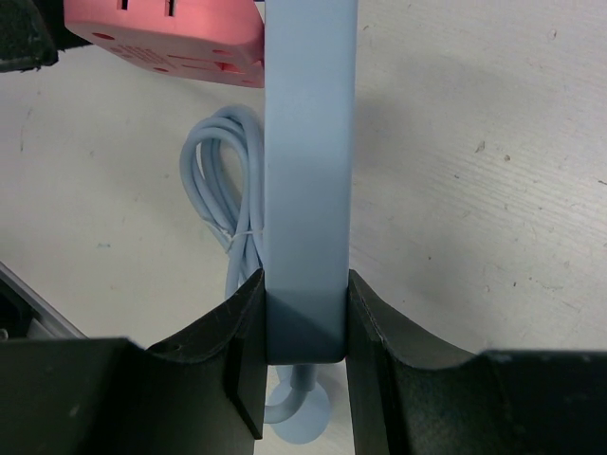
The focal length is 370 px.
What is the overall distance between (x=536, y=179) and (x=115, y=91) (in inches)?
12.41

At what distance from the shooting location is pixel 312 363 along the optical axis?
0.123 m

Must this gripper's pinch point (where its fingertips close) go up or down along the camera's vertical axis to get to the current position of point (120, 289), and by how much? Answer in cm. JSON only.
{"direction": "down", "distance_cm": 2.9}

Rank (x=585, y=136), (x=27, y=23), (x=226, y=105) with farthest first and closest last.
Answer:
(x=226, y=105)
(x=585, y=136)
(x=27, y=23)

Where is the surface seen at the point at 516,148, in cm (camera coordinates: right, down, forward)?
(11.0, -4.6, 19.8)

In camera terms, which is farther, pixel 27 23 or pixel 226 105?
pixel 226 105

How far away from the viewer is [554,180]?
0.191 m

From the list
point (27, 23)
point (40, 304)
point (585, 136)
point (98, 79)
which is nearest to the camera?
point (27, 23)

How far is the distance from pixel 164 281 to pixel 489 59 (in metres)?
0.265

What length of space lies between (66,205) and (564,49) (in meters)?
0.382

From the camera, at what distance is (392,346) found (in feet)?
0.243

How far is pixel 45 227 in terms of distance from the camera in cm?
34.2

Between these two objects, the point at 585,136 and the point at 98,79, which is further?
the point at 98,79

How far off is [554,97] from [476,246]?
87 millimetres

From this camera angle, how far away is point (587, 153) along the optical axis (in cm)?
18.6

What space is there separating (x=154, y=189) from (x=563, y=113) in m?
0.274

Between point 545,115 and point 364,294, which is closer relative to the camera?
point 364,294

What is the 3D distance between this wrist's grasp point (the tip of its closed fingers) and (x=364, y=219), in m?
0.091

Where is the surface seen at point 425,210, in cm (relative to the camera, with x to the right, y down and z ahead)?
(6.6, -1.3, 21.6)

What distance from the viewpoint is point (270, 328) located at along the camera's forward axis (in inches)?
4.66

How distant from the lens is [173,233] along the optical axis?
286 mm

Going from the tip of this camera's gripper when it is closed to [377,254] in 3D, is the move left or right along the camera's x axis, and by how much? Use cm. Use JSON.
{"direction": "right", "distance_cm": 4.1}

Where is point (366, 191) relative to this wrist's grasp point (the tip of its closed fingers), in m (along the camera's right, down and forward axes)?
(0.035, -0.043, 0.079)

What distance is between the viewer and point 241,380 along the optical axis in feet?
0.280

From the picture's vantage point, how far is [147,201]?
0.295 meters

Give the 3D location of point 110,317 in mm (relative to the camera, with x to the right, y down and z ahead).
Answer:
(-170, 71, 313)

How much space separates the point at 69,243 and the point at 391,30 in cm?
31.3
